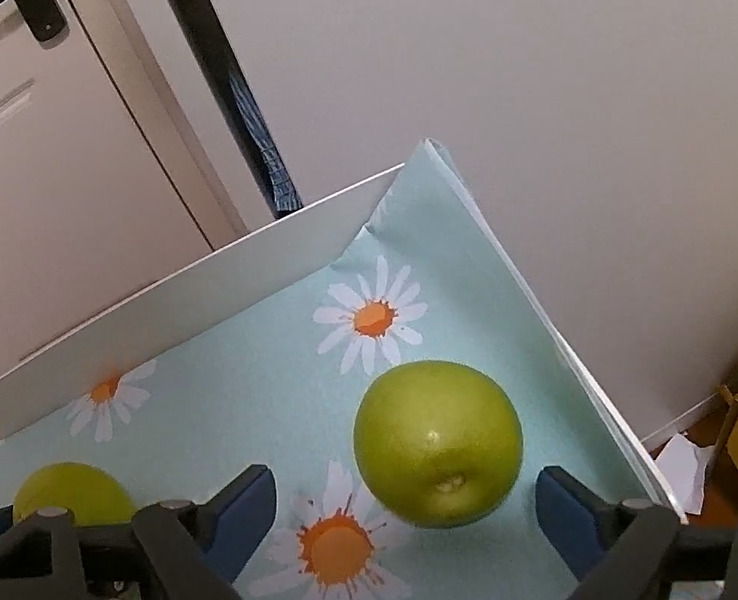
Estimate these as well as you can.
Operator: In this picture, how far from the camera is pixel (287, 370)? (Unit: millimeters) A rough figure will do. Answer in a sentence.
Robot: Relative to the camera, pixel (287, 370) sits at a depth of 245 millimetres.
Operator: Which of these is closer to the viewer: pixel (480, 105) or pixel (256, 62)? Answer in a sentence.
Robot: Depth-wise, of pixel (480, 105) and pixel (256, 62), the nearer is pixel (256, 62).
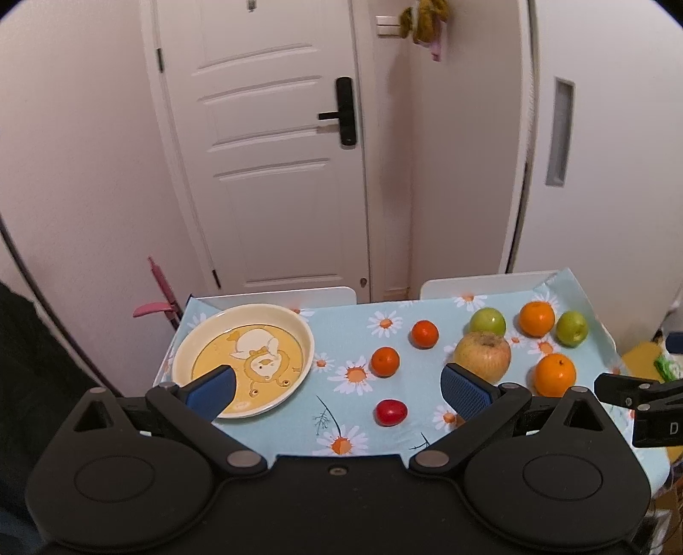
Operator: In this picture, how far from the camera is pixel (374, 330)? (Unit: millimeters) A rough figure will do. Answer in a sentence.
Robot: Relative to the camera, pixel (374, 330) sits at a depth of 473 millimetres.
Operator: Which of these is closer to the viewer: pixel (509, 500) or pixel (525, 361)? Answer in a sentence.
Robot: Depth-wise, of pixel (509, 500) and pixel (525, 361), the nearer is pixel (509, 500).
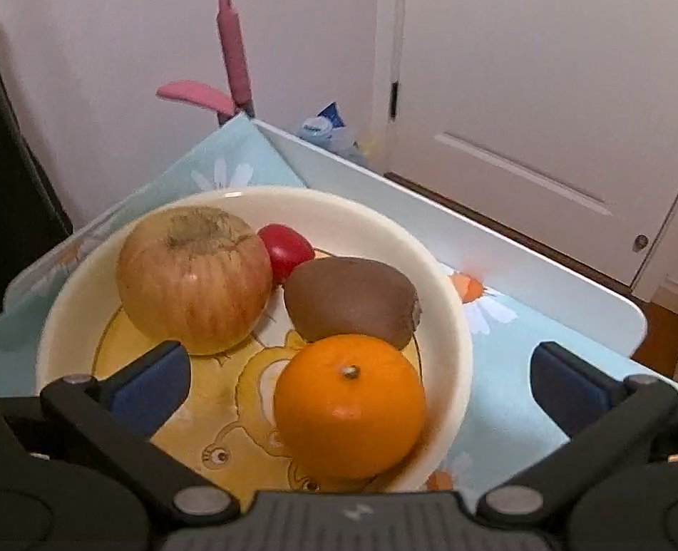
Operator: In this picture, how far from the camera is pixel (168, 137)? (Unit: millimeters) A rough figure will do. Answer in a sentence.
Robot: Relative to the camera, pixel (168, 137) sits at a depth of 895 millimetres.
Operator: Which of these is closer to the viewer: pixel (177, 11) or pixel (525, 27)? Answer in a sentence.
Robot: Depth-wise, of pixel (177, 11) and pixel (525, 27), the nearer is pixel (177, 11).
